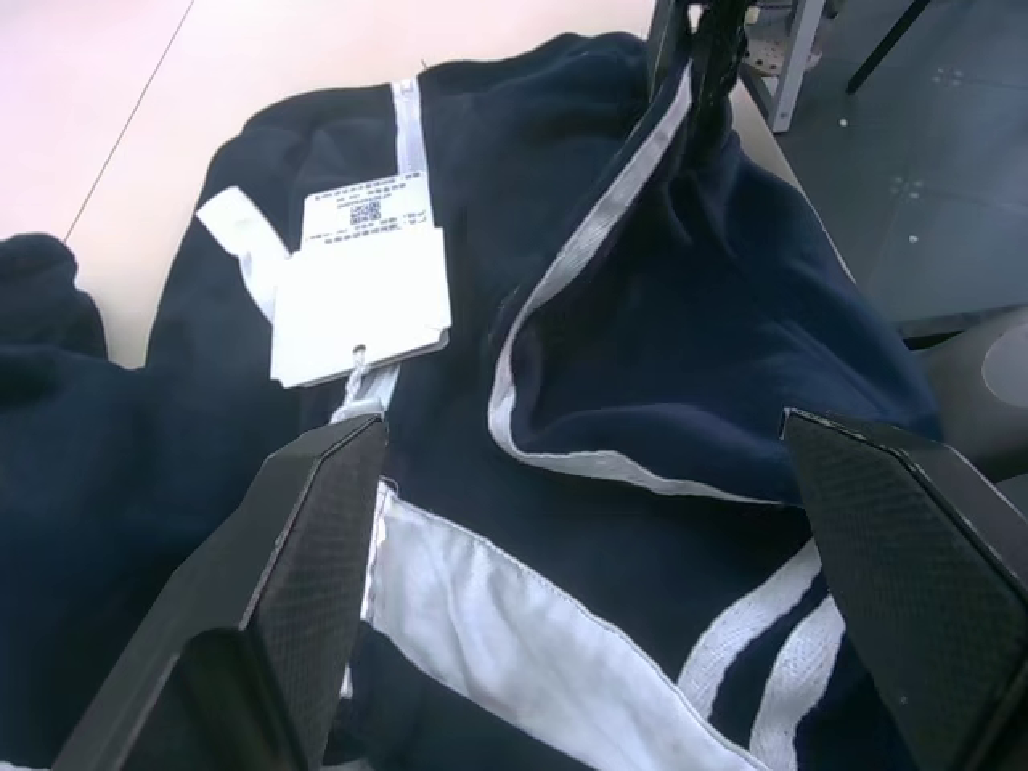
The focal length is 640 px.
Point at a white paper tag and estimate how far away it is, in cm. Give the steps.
Position in the image: (387, 204)
Edges: (304, 221), (429, 197)
Size in pixels = sqrt((429 - 304)^2 + (221 - 197)^2) = 127 px
Real size: about 5.3 cm
Depth = focal length * real size / size in pixels = 640 * 5.3 / 127 = 26.7 cm
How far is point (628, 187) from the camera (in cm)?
19.4
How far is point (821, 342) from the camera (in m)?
0.22
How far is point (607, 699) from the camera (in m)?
0.16
